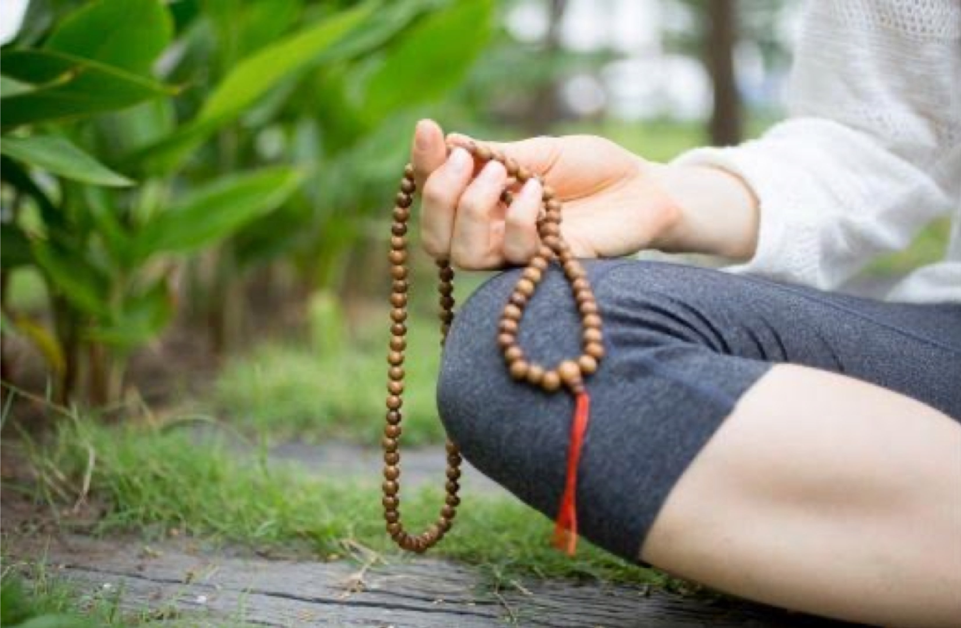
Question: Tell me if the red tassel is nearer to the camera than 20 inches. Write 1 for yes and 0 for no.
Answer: 0

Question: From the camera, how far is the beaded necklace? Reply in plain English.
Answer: By my estimate, the beaded necklace is 42.8 inches from the camera.

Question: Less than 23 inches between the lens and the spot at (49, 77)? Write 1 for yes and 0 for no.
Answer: 0

